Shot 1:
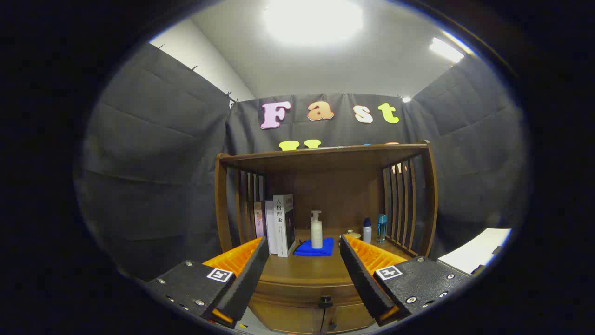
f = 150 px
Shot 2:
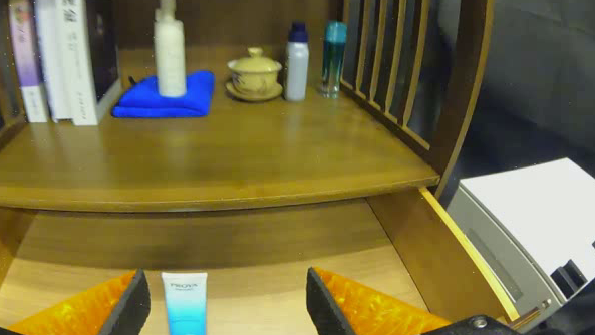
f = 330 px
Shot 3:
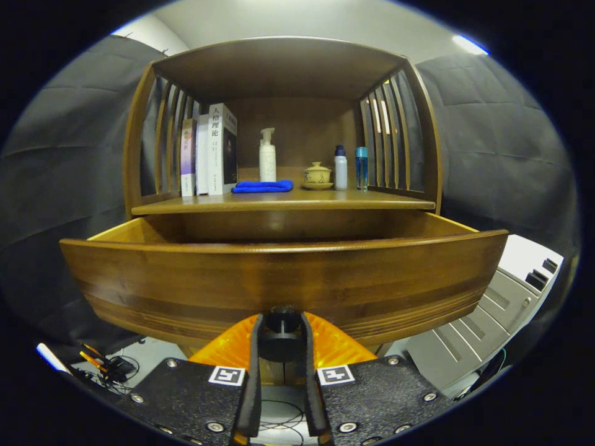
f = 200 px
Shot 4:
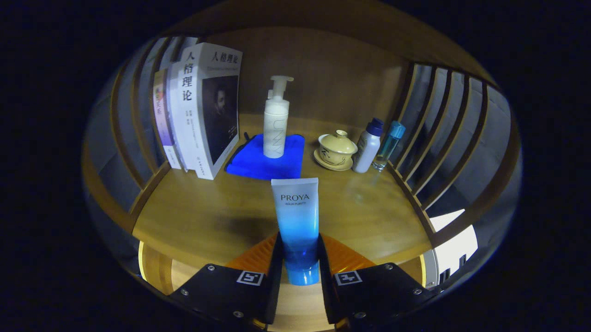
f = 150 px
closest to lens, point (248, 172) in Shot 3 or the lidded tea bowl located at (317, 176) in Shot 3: The lidded tea bowl located at (317, 176) in Shot 3.
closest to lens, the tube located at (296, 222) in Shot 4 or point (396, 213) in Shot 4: The tube located at (296, 222) in Shot 4.
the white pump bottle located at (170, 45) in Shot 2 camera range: 16.0 inches.
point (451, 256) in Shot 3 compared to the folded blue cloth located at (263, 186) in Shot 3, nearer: Point (451, 256) in Shot 3.
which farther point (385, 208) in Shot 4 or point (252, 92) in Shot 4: Point (252, 92) in Shot 4.
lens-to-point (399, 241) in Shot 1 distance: 16.3 inches.
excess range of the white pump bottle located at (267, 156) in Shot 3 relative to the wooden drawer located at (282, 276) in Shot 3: 14.0 inches.
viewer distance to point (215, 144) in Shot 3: 16.1 inches.
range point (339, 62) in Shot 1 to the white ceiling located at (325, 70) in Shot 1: 11.8 inches.
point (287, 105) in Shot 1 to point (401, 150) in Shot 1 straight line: 47.6 inches.
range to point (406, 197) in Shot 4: 10.7 inches.
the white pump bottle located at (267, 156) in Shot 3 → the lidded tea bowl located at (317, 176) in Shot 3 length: 5.6 inches.
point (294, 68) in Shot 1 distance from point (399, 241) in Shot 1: 103.6 inches.
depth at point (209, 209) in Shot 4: 7.6 inches.
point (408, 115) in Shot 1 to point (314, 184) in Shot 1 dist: 51.5 inches.
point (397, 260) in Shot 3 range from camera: 5.5 inches.
